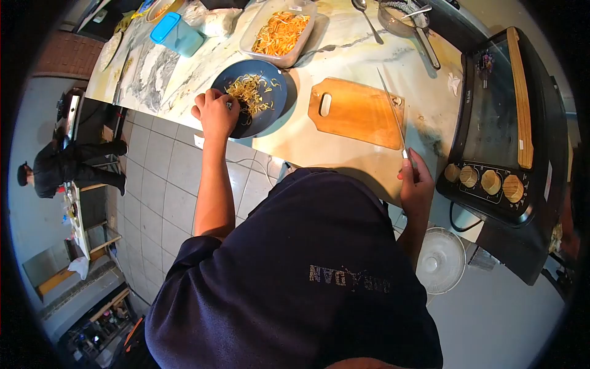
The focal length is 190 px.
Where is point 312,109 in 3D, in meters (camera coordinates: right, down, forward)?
(0.034, -0.185, 0.407)

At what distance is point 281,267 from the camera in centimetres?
17.0

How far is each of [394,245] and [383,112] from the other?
30.2 cm

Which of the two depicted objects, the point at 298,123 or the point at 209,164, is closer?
the point at 209,164

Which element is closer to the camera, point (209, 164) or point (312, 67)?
point (209, 164)

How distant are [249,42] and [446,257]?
1.53m

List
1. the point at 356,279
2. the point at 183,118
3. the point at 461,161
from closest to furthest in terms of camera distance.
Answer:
1. the point at 356,279
2. the point at 461,161
3. the point at 183,118

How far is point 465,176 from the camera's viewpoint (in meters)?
0.28

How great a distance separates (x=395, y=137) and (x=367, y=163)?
98 mm

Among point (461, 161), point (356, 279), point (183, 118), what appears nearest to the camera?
point (356, 279)

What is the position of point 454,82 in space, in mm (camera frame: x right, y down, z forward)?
(462, -317, 338)

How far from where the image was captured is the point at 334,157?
1.455 ft

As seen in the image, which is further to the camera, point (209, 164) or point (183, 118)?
point (183, 118)

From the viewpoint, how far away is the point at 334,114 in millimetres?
405

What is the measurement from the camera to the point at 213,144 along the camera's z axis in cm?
34.5

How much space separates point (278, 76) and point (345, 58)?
7.20 inches

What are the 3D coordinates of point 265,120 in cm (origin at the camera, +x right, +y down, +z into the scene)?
(-7.5, -16.3, 41.6)

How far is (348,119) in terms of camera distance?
0.40m

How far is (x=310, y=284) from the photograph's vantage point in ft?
0.52

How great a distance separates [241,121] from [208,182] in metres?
0.17

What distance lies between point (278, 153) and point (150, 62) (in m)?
0.64

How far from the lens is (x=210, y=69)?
0.41 m

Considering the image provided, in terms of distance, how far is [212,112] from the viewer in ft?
1.10
